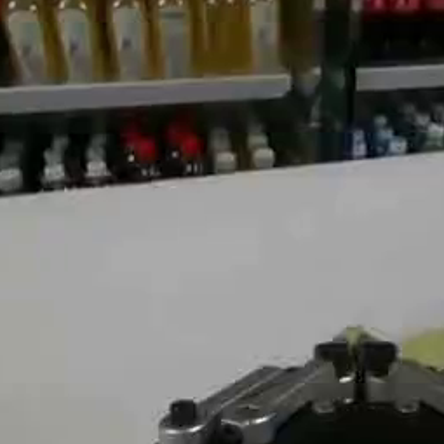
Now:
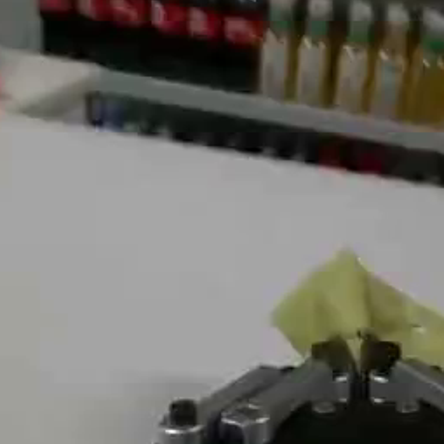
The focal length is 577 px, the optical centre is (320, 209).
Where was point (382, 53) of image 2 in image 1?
[158, 0]
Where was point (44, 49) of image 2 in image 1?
out of view
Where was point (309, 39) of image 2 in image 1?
[65, 1]
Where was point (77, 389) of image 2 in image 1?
out of view
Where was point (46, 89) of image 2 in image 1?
out of view
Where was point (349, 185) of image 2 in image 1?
[145, 203]
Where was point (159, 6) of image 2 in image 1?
out of view
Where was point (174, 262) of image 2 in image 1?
out of view
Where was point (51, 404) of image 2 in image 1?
out of view
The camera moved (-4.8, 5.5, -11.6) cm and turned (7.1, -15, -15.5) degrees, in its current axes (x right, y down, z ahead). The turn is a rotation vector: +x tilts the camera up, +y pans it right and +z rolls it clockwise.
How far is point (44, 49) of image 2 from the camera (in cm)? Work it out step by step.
In image 1: out of view, so can't triangulate
Estimated depth ≈ 110.4 cm
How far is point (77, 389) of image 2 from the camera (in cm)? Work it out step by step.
In image 1: out of view, so can't triangulate
Estimated depth ≈ 27.3 cm
